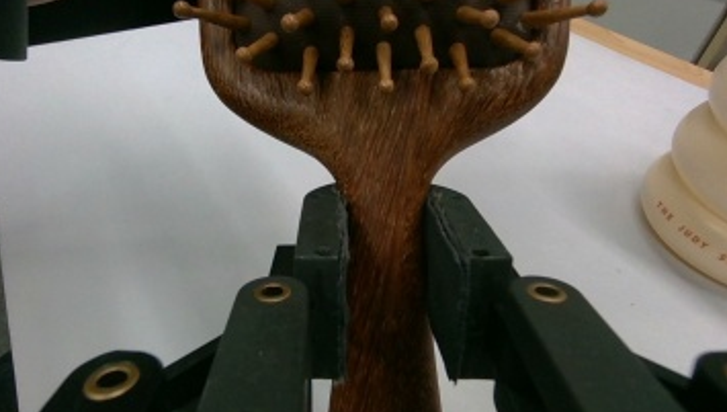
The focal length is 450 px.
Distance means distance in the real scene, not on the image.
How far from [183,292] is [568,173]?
0.239 meters

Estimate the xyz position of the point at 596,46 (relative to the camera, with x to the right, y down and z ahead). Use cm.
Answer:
(22.3, -15.3, 43.0)

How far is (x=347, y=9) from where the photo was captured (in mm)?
79

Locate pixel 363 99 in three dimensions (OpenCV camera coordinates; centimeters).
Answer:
(0.0, -2.0, 8.2)

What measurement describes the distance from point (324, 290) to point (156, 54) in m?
0.372

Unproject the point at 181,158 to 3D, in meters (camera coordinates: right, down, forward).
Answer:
(-0.114, -0.029, 0.273)

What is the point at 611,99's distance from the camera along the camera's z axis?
0.361 metres

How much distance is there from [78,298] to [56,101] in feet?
0.605

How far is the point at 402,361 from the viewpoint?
82mm

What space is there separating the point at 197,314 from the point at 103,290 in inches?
1.91

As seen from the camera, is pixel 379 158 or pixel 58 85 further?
pixel 58 85

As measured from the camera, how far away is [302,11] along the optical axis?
7.8 centimetres

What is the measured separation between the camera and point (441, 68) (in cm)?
8.2

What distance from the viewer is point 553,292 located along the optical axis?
6.7 cm

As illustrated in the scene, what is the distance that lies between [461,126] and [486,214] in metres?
0.183

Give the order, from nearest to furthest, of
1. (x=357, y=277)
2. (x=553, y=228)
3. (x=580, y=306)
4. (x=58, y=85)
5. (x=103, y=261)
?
(x=580, y=306) < (x=357, y=277) < (x=103, y=261) < (x=553, y=228) < (x=58, y=85)

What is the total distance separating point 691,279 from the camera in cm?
23.4

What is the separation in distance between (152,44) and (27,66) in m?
0.097

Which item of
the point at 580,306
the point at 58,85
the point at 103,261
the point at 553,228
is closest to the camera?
the point at 580,306

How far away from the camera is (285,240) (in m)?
0.232

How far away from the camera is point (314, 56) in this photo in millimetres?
80

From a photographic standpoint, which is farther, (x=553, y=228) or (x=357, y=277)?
(x=553, y=228)
